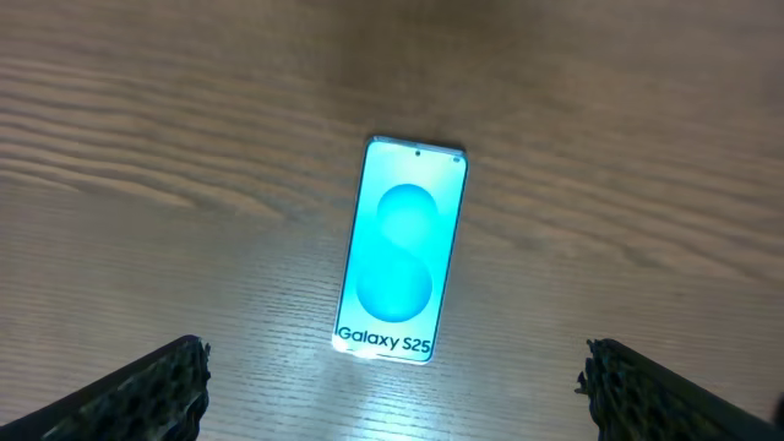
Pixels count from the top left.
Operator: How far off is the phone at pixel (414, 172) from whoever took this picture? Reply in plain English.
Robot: From where the picture was taken, the phone at pixel (414, 172) is about 10.3 in away.
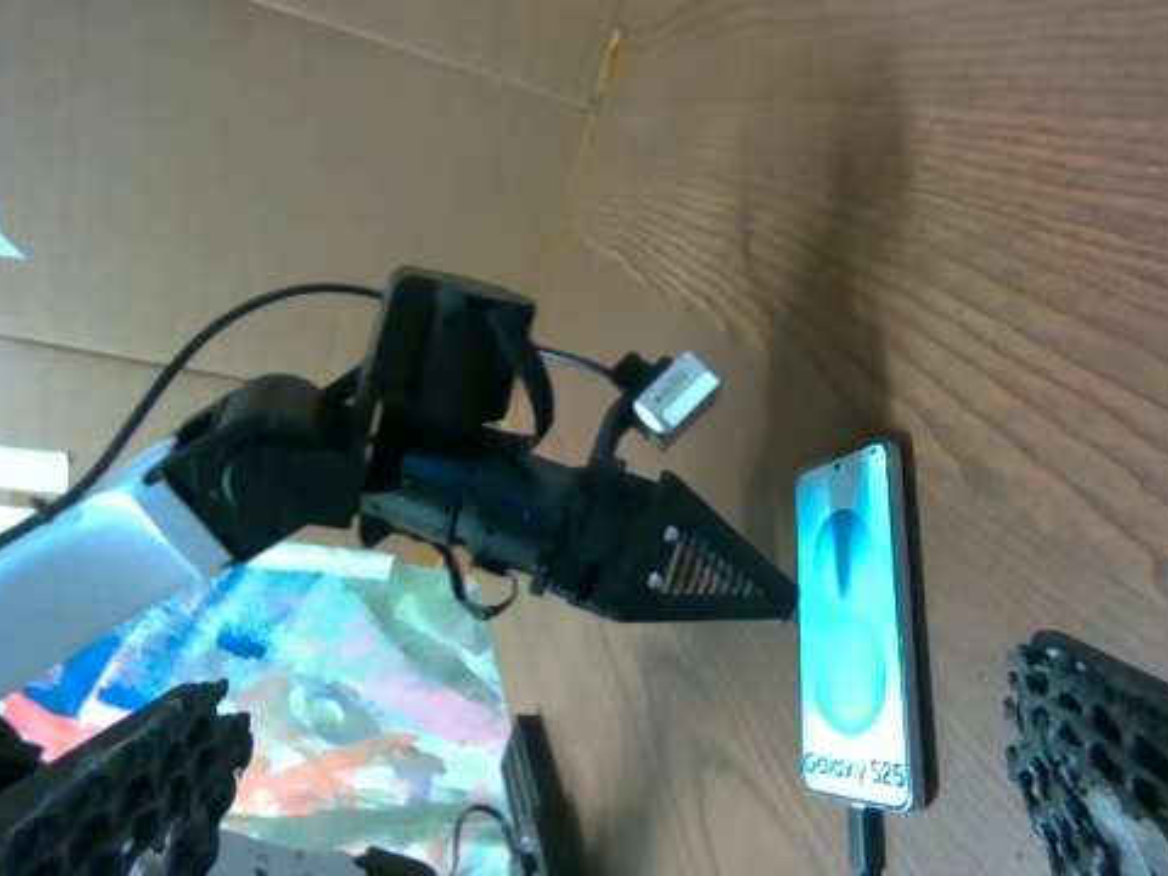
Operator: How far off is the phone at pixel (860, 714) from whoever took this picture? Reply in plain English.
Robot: From where the picture was taken, the phone at pixel (860, 714) is about 12.4 in away.
